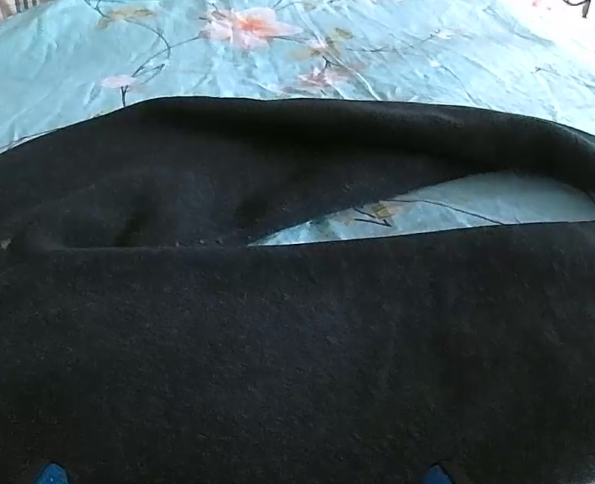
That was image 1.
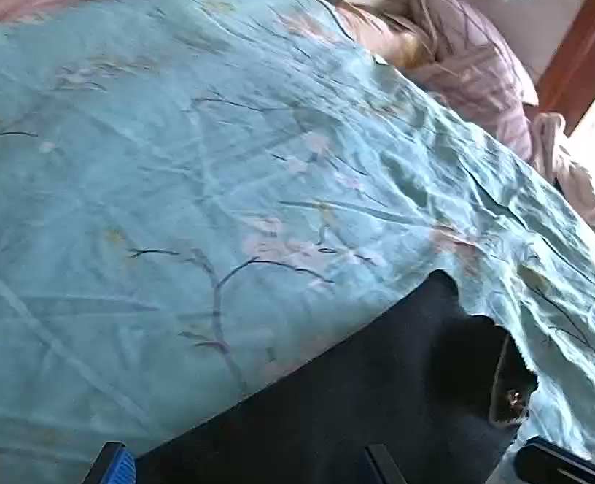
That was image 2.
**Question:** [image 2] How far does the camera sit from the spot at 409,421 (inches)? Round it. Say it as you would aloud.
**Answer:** eight inches

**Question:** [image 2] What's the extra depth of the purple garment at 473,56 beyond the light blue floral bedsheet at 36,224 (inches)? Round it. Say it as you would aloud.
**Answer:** thirty-eight inches

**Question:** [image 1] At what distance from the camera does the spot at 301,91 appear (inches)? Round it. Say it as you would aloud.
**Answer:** fourteen inches

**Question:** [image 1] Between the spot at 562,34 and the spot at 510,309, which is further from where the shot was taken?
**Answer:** the spot at 562,34

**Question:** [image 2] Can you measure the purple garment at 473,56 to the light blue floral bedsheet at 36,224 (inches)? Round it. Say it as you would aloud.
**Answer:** fifty-one inches

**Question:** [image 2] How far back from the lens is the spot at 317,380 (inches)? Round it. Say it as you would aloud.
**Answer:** eight inches

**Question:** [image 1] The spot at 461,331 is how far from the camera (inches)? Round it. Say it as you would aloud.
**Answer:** seven inches

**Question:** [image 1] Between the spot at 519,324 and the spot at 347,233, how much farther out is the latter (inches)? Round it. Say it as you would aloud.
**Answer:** three inches

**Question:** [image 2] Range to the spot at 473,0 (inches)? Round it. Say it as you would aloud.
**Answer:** fifty-eight inches

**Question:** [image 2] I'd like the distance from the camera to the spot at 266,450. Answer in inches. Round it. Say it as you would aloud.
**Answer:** seven inches

